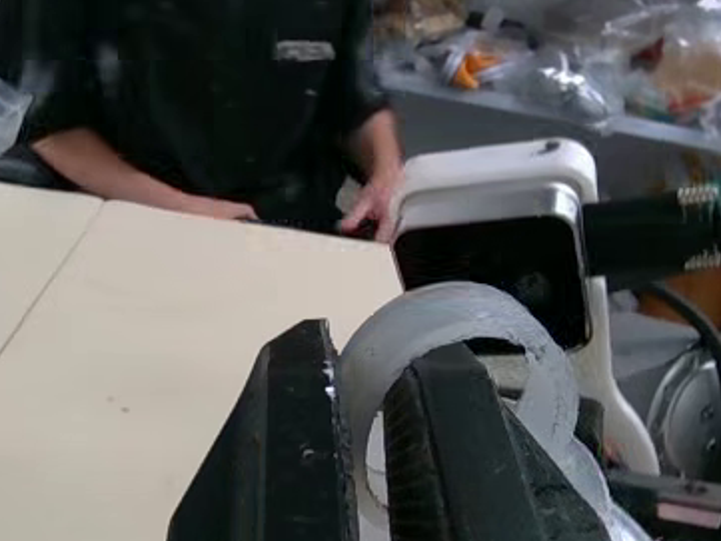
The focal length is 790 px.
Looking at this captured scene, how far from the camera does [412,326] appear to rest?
0.302 feet

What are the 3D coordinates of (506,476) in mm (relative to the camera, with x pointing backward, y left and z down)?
(-68, -12, 18)

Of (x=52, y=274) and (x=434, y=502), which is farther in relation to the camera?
(x=52, y=274)

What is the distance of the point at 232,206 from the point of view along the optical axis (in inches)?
37.25

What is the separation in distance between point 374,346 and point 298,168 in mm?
981

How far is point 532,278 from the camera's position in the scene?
0.583 ft

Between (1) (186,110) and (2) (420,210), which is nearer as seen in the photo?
(2) (420,210)

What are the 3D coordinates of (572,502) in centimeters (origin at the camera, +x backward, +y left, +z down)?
(-7.0, -1.8, 2.0)

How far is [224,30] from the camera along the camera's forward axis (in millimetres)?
910

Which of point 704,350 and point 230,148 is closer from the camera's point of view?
point 704,350

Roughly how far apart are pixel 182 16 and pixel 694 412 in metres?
0.770

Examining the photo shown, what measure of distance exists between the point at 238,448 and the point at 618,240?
12.6 centimetres

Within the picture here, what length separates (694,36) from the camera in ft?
5.030

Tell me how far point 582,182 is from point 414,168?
0.037 meters

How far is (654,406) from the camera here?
0.881 ft

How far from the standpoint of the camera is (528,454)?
7.5cm

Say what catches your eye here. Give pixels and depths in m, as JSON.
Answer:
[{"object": "person", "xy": [206, 44], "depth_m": 0.906}]

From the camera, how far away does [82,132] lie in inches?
35.26
